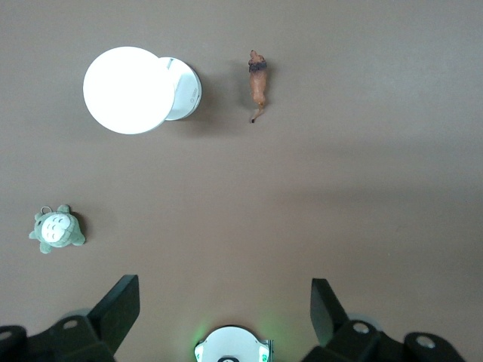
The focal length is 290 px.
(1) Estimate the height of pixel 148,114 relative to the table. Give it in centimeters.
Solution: Its height is 22.4 cm.
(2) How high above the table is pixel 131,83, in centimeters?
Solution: Its height is 21.9 cm.
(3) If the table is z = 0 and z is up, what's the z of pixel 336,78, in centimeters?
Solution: It's 0.0 cm up.
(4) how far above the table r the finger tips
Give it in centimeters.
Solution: I'd estimate 47.8 cm.
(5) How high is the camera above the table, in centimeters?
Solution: The camera is at 62.0 cm.
